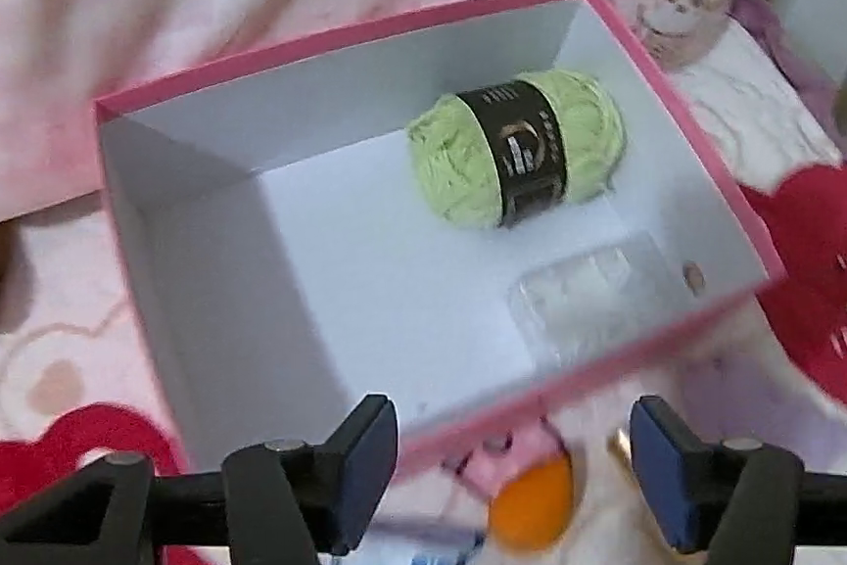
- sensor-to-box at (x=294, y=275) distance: 40 cm
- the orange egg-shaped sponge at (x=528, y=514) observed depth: 35 cm
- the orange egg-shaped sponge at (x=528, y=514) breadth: 4 cm
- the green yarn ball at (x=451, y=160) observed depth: 39 cm
